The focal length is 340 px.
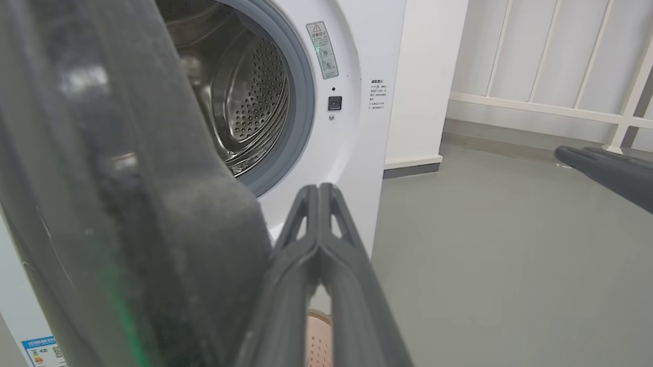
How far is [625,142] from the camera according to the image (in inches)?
56.40

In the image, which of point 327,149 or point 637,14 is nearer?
point 327,149

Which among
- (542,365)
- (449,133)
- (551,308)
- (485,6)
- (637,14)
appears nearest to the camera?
(542,365)

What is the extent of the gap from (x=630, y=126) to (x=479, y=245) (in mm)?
998

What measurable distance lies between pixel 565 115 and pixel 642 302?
91.7 cm

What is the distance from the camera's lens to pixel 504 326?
757 millimetres

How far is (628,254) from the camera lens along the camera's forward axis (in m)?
0.981

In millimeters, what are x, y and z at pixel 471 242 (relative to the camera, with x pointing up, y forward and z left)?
(-175, 1020, -428)

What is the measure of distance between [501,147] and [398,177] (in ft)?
2.264

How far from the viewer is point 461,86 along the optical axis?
172.3cm

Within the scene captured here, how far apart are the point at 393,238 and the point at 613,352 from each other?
0.552m

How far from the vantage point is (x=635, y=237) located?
1060 millimetres

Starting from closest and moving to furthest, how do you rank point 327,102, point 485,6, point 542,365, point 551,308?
point 327,102, point 542,365, point 551,308, point 485,6

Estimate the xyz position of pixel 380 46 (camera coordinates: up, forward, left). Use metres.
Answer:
(0.203, 0.497, -0.078)

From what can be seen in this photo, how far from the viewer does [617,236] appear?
3.469ft

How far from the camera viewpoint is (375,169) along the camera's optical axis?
1.961ft

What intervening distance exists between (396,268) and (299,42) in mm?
650

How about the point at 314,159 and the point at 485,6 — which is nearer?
the point at 314,159

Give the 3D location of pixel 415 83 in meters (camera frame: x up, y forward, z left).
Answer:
(0.369, 1.251, -0.326)

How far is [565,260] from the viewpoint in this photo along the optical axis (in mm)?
955

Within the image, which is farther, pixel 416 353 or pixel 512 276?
pixel 512 276

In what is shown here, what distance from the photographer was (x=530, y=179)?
4.553ft

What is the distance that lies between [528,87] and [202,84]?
143.7cm
